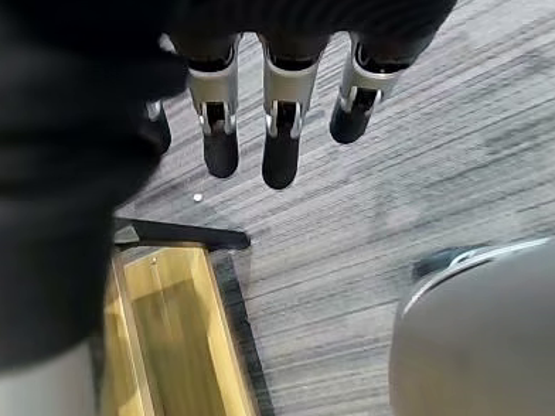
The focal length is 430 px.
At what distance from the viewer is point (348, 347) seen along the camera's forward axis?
22.97 inches

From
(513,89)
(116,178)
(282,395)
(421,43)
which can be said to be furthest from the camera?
(282,395)

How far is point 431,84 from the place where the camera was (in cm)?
56.0

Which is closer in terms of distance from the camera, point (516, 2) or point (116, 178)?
point (116, 178)

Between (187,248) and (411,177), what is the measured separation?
0.317 meters

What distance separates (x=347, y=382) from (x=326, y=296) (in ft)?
0.374

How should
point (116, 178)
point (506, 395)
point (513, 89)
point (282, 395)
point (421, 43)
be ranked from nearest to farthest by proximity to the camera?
1. point (116, 178)
2. point (421, 43)
3. point (506, 395)
4. point (513, 89)
5. point (282, 395)

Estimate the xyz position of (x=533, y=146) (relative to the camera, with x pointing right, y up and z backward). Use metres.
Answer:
(0.292, 0.071, -0.506)

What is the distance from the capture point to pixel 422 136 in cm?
56.0

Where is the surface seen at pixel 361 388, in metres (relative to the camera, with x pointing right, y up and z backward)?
(0.109, -0.235, -0.572)

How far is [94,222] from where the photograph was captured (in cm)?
5.4

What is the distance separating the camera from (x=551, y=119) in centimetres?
50.0

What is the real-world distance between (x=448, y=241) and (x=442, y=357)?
0.386 m

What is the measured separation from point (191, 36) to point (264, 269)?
0.587 meters

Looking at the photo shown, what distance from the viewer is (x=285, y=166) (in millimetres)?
166

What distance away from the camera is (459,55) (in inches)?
21.53

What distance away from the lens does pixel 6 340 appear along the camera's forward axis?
5.0 centimetres

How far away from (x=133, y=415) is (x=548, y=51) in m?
0.599

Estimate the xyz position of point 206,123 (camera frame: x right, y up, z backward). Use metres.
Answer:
(-0.024, 0.029, -0.144)

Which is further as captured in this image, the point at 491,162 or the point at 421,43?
the point at 491,162

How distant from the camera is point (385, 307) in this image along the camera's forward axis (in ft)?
1.857

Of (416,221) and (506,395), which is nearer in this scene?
(506,395)

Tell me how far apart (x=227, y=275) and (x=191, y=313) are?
0.108 m
